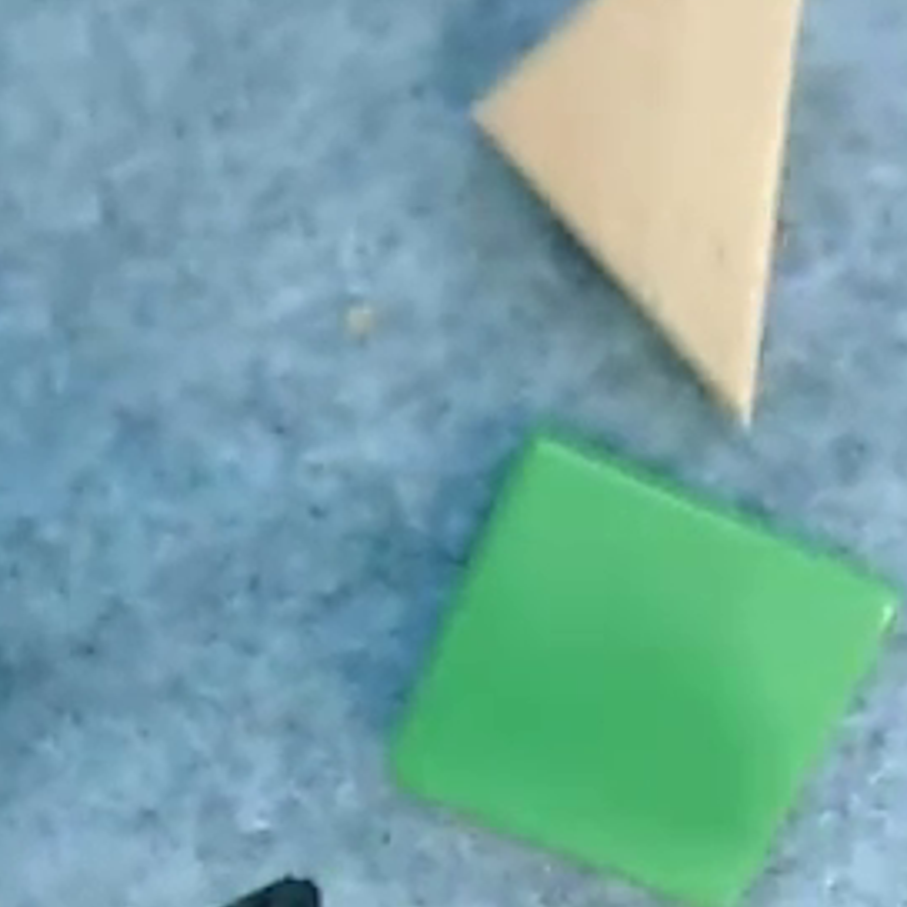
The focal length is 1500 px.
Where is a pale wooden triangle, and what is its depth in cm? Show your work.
Pixel: (675, 111)
Edges: (483, 98), (784, 135)
Apparent span = sqrt((784 - 483)**2 + (135 - 98)**2) = 303 px
True span ~ 2.3 cm
Distance from the camera = focal length * true span / apparent span = 1500 * 2.3 / 303 = 11.4 cm
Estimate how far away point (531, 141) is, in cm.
11.7
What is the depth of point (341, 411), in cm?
13.3
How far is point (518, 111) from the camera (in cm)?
11.6
